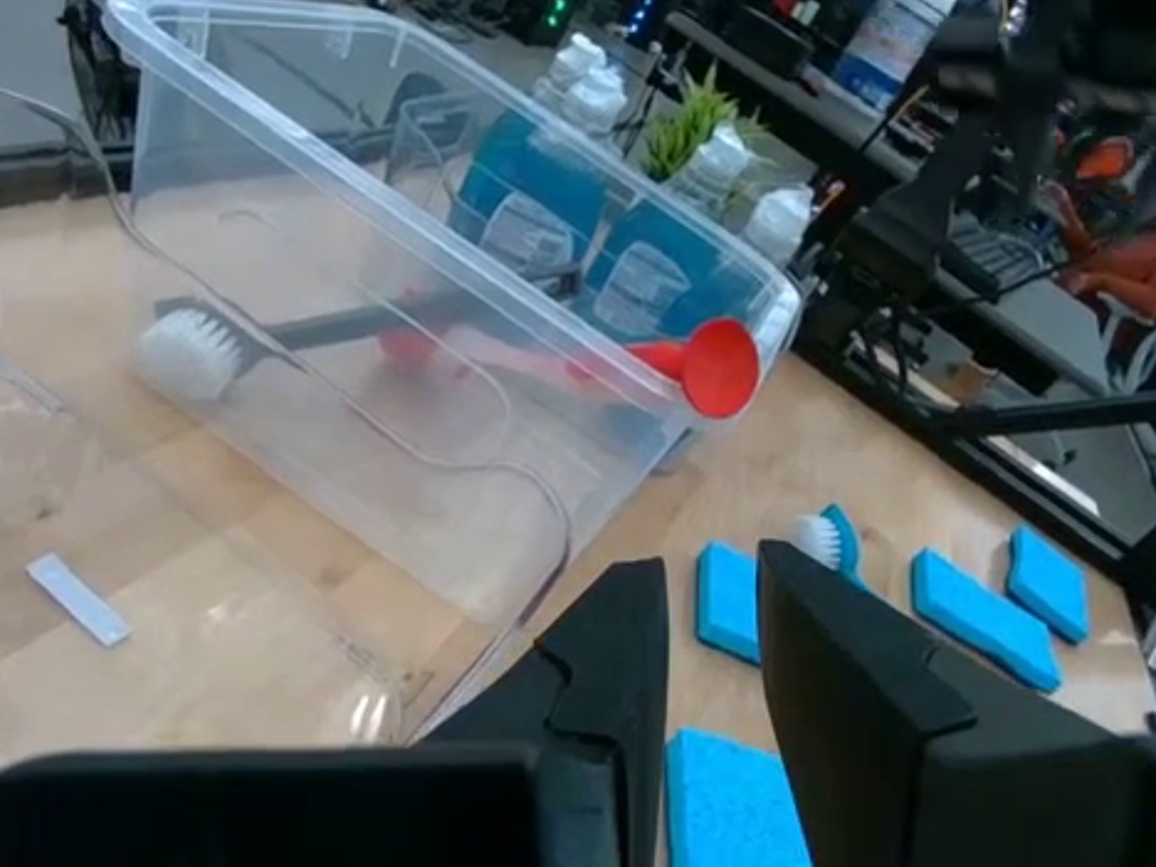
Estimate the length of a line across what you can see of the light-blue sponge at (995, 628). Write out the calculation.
Real size ≈ 11.0 cm
Opposite edges: (912, 574), (1057, 668)
Size in the image = √((1057 - 912)² + (668 - 574)²) = 173 px
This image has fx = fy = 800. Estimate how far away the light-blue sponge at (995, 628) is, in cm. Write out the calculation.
Depth = focal length × real size / size in the image = 800 × 11.0 / 173 = 50.9 cm
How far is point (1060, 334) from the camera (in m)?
1.130
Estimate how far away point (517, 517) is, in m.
0.309
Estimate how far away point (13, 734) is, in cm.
22.2
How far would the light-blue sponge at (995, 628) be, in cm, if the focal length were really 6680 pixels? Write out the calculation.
Depth = focal length × real size / size in the image = 6680 × 11.0 / 173 = 424.7 cm
